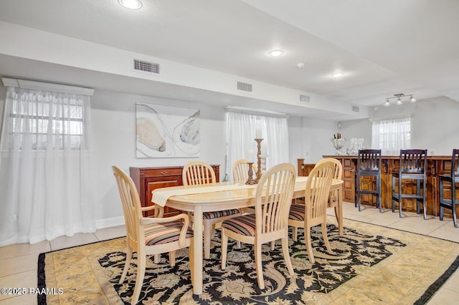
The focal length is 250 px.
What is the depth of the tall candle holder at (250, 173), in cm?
287.5
